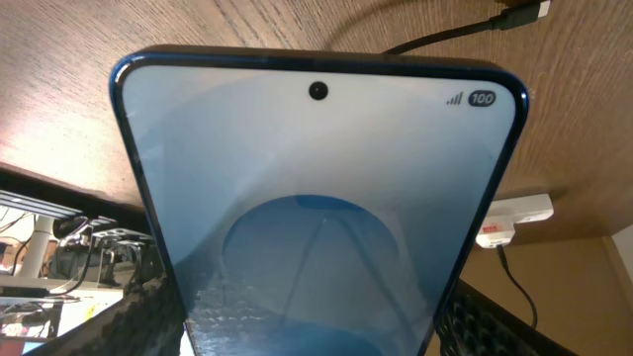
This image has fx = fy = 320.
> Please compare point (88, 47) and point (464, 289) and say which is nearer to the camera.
point (464, 289)
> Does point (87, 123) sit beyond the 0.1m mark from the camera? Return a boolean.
True
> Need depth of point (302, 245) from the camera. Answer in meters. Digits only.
0.076
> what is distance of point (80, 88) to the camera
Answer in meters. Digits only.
0.220
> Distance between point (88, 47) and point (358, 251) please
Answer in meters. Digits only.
0.206
